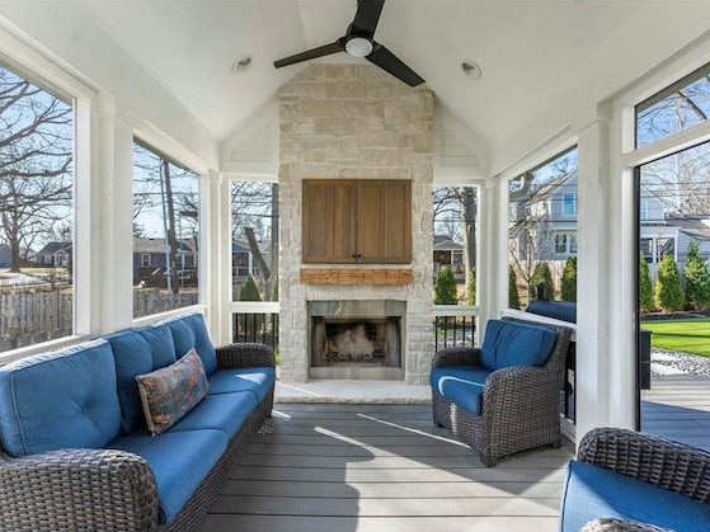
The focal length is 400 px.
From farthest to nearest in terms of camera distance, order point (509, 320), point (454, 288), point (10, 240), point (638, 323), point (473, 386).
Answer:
1. point (454, 288)
2. point (509, 320)
3. point (473, 386)
4. point (638, 323)
5. point (10, 240)

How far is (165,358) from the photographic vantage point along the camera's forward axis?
263 centimetres

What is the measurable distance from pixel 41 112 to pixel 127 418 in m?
1.75

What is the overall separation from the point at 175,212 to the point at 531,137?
3403mm

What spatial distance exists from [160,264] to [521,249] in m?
3.50

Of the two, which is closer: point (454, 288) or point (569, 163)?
point (569, 163)

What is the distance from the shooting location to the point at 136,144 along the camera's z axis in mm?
3243

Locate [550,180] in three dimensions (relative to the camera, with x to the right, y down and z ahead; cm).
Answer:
(177, -77, 359)

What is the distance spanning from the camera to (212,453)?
2.02 m

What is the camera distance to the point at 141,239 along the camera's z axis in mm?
3314

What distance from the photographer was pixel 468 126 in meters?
4.63

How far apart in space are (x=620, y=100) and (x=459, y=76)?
1.64 meters

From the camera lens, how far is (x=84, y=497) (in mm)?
1492

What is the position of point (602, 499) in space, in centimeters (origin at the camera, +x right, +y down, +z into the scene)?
(94, 89, 150)

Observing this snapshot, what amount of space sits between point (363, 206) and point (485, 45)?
77.3 inches

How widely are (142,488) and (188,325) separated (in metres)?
1.79

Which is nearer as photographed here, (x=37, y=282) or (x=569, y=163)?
(x=37, y=282)

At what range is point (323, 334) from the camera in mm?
4849

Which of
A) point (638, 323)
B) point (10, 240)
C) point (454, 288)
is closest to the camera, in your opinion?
point (10, 240)

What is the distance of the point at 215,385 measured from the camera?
2.97 metres

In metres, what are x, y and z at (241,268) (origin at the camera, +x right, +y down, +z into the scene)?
(-1.37, 0.03, 4.92)

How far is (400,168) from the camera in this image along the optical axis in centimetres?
453

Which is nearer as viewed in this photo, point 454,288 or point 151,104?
point 151,104
